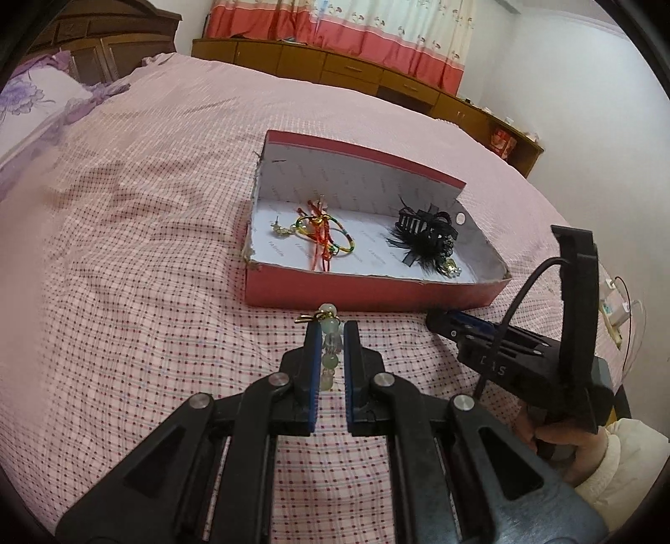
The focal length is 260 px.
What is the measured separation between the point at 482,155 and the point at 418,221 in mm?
953

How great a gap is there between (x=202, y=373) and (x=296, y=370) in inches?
3.47

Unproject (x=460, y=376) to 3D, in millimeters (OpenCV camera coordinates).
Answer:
(109, 92, 183)

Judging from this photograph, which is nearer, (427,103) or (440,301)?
(440,301)

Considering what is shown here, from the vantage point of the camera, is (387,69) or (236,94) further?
(387,69)

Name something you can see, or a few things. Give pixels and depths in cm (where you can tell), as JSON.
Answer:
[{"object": "pale green bead bracelet", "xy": [329, 339]}, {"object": "red box", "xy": [369, 291], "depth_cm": 18.8}, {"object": "pink checked bedspread", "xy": [147, 251], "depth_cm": 18.9}, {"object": "low wooden cabinet", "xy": [356, 75], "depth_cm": 173.7}]

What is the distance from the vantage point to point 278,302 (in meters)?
0.184

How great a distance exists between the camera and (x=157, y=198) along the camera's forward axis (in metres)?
0.226

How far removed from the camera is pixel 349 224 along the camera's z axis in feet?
0.987

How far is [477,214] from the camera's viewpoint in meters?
0.431

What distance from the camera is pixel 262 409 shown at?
0.063 metres

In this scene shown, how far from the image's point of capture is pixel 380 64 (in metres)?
1.691

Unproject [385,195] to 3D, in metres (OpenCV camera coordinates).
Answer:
(0.070, -0.093, 0.319)

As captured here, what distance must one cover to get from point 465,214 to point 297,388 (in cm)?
33.6

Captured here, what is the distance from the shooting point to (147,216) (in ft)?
0.715

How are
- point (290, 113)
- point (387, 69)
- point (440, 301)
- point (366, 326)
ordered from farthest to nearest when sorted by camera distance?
point (387, 69), point (290, 113), point (440, 301), point (366, 326)

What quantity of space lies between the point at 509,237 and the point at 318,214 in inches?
14.94

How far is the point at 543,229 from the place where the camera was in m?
0.534
